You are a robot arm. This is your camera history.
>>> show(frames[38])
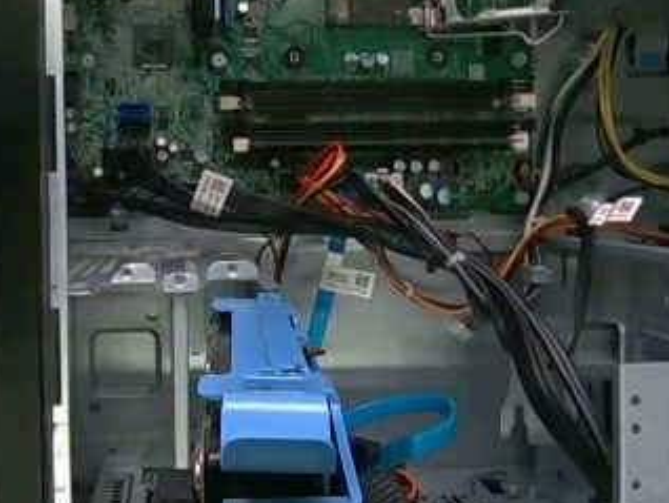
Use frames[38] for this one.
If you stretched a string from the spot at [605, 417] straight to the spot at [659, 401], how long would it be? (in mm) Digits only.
120
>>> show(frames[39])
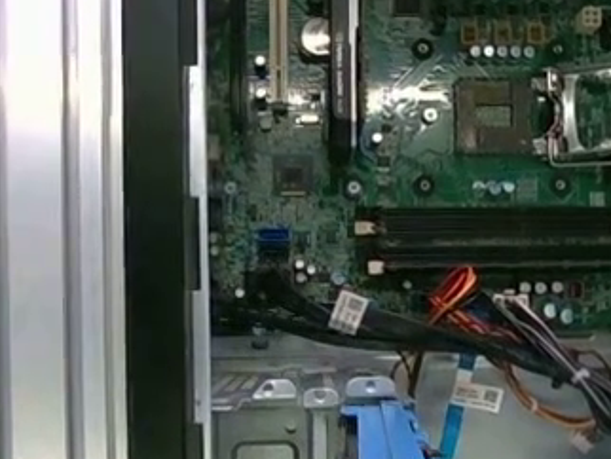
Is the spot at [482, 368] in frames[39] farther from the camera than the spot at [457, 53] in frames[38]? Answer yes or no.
No
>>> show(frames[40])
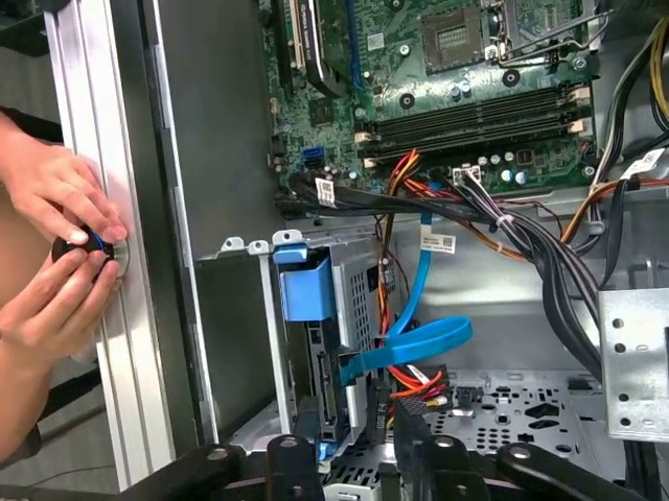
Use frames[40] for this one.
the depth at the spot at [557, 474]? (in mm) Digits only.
101
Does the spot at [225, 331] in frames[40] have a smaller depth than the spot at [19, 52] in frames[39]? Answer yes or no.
Yes
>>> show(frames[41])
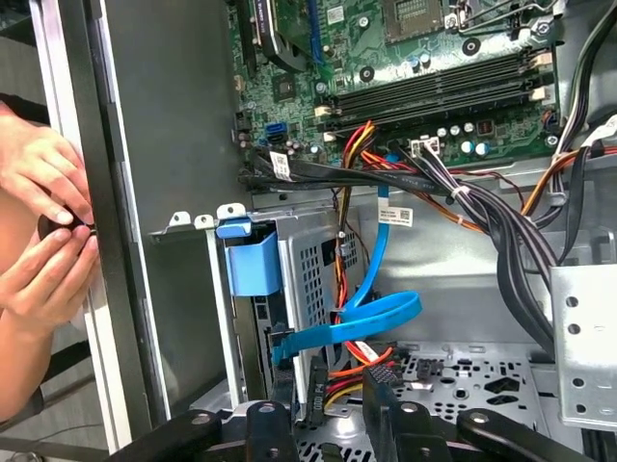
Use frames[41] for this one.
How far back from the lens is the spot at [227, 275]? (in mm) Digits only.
208
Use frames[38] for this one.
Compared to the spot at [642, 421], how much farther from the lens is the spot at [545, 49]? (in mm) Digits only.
145
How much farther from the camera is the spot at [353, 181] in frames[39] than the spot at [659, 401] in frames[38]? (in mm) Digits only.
96
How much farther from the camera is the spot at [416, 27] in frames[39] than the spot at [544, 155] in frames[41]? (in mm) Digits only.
161
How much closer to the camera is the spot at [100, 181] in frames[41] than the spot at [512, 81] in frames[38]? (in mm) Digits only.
231
